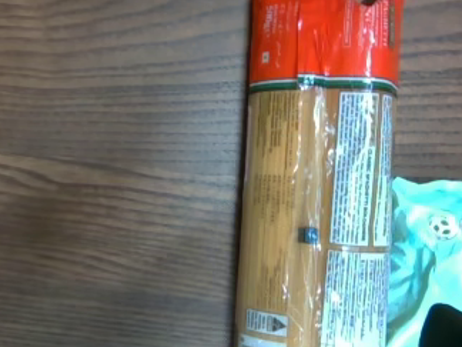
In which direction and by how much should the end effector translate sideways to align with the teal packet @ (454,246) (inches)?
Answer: right 5.9 inches
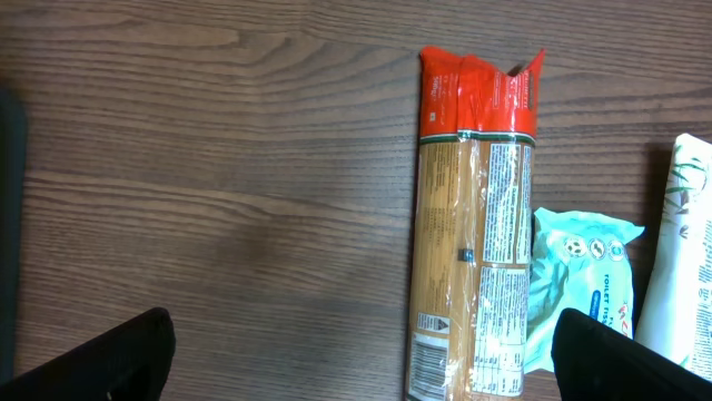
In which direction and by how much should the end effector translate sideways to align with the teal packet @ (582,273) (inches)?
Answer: right 6.0 inches
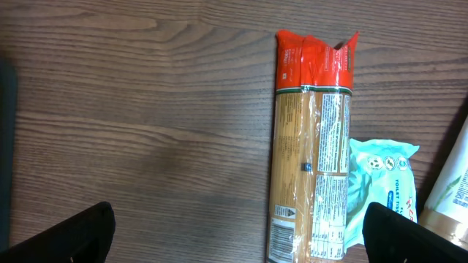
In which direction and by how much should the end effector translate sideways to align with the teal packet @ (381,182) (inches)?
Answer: right 5.9 inches
